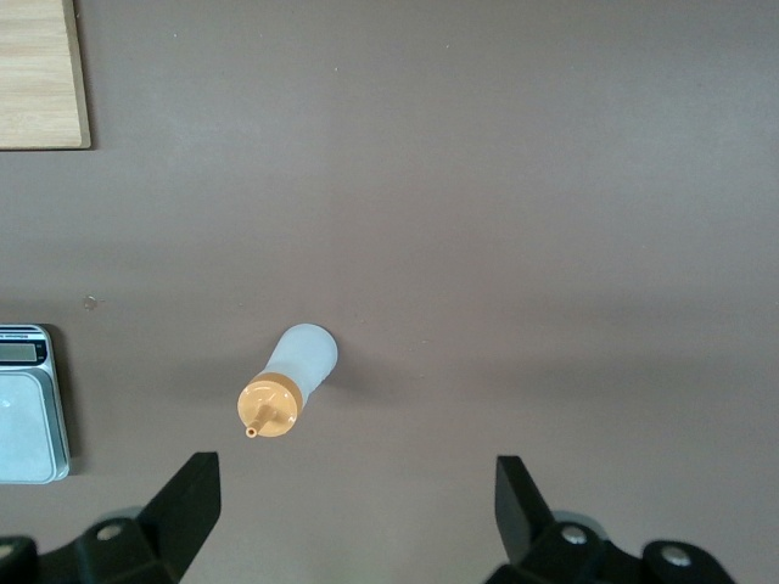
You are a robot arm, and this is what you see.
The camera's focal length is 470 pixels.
(1) If this image were rotated 180 degrees, which side of the orange cap at <272, 398> would the gripper be on, right or left?
Solution: left
(2) If this photo were flipped horizontally, would the translucent whitish squeeze bottle at <304, 358> appear on the left or right side of the gripper?
Solution: right
